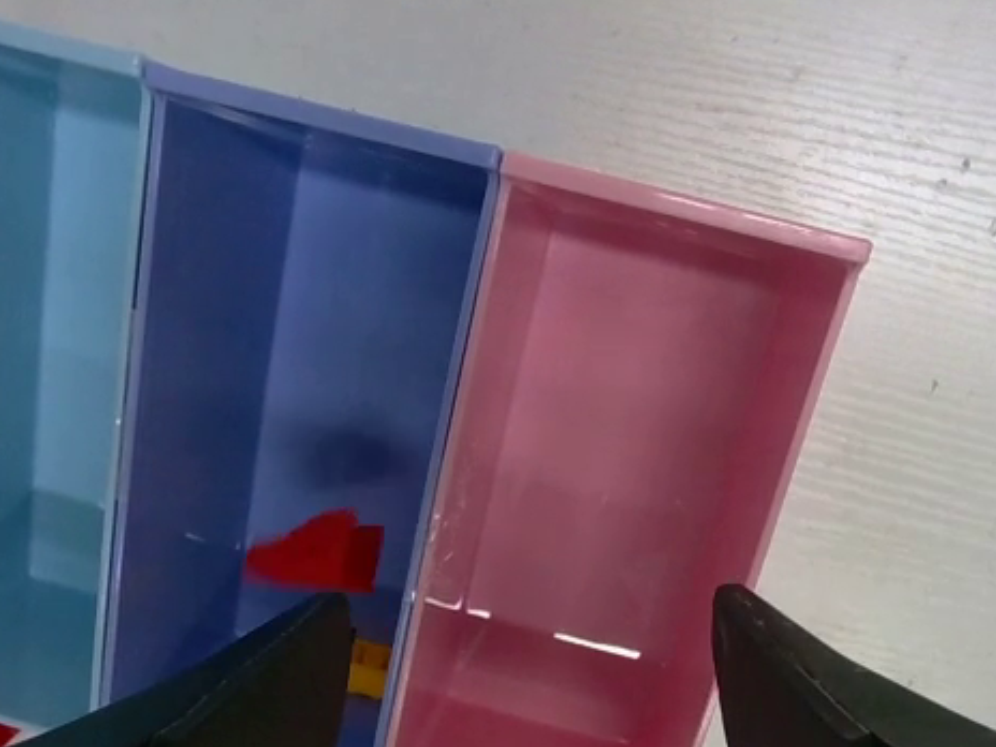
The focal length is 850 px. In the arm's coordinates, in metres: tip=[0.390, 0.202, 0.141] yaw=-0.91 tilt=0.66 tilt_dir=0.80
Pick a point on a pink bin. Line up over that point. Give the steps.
Pink bin: pixel (653, 333)
Where the gripper would land: (582, 479)
Error right in the picture ~ 0.021 m
Error up in the picture ~ 0.043 m
Picture right, in the arm's axes = (cos(yaw), sin(yaw)) = (cos(-0.91), sin(-0.91)) = (0.614, -0.790)
Picture up, in the arm's axes = (-sin(yaw), cos(yaw)) = (0.790, 0.614)
Move = error right * picture right + error up * picture up = 0.021 * (0.614, -0.790) + 0.043 * (0.790, 0.614) = (0.047, 0.010) m
Target = tip + move = (0.390, 0.202) + (0.047, 0.010) = (0.437, 0.212) m
Length of the move = sqrt(0.047**2 + 0.010**2) = 0.048 m
Lined up to begin with (within 0.02 m)? 0.048 >= 0.02, so no
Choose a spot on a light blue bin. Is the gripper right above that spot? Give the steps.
Light blue bin: pixel (5, 129)
Where the gripper would land: (582, 479)
Error right in the picture ~ -0.153 m
Error up in the picture ~ 0.100 m
Picture right, in the arm's axes = (cos(yaw), sin(yaw)) = (cos(-0.91), sin(-0.91)) = (0.614, -0.790)
Picture up, in the arm's axes = (-sin(yaw), cos(yaw)) = (0.790, 0.614)
Move = error right * picture right + error up * picture up = -0.153 * (0.614, -0.790) + 0.100 * (0.790, 0.614) = (-0.015, 0.182) m
Target = tip + move = (0.390, 0.202) + (-0.015, 0.182) = (0.375, 0.384) m
Length of the move = sqrt((-0.015)**2 + 0.182**2) = 0.183 m
Lined up (within 0.02 m)? 0.183 >= 0.02, so no
